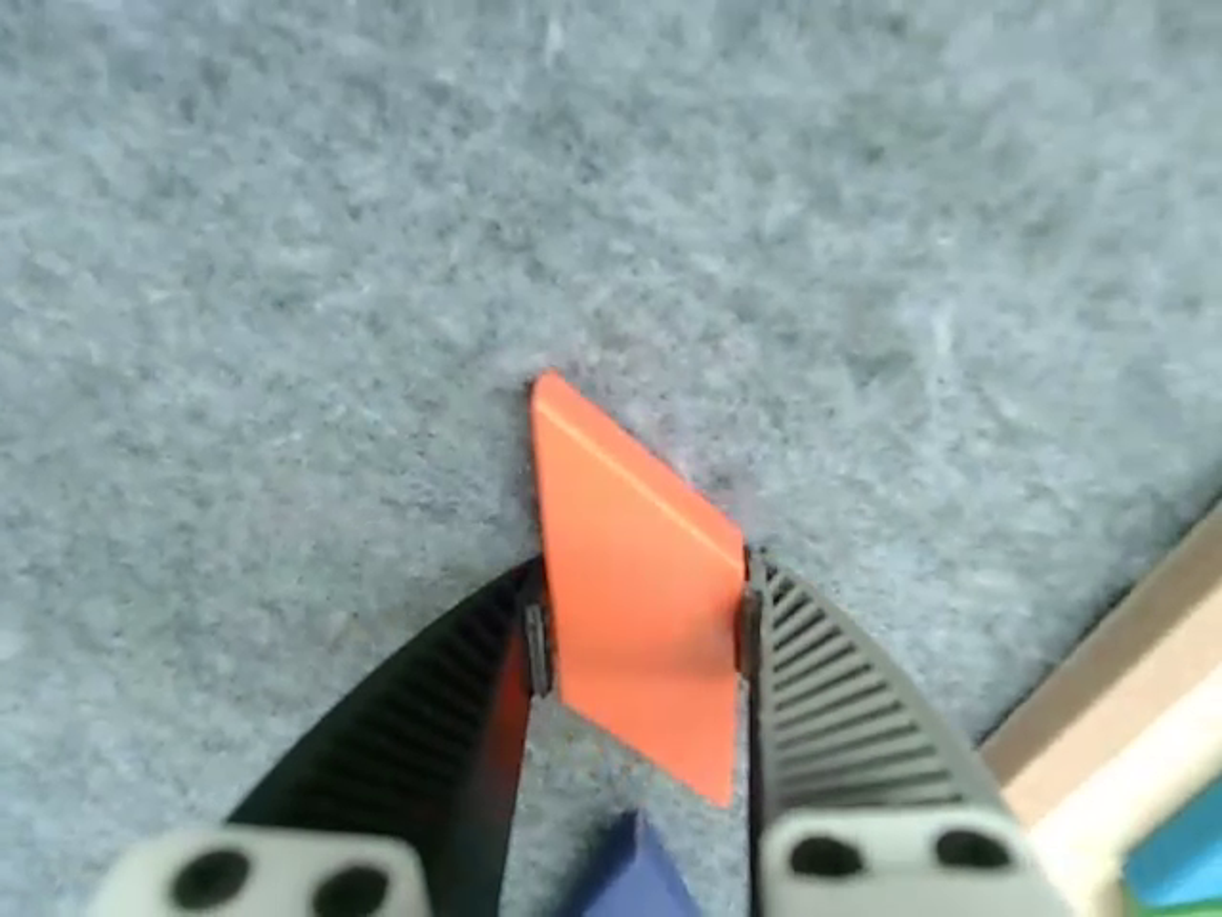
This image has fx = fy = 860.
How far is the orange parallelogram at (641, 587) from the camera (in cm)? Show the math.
True span ~ 2.6 cm
Edge pixels: (550, 597), (744, 577)
Apparent span = sqrt((744 - 550)**2 + (597 - 577)**2) = 195 px
Depth = focal length * true span / apparent span = 860 * 2.6 / 195 = 11.5 cm
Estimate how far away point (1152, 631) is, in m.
0.110
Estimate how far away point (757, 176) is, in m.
0.088
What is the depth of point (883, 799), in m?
0.080
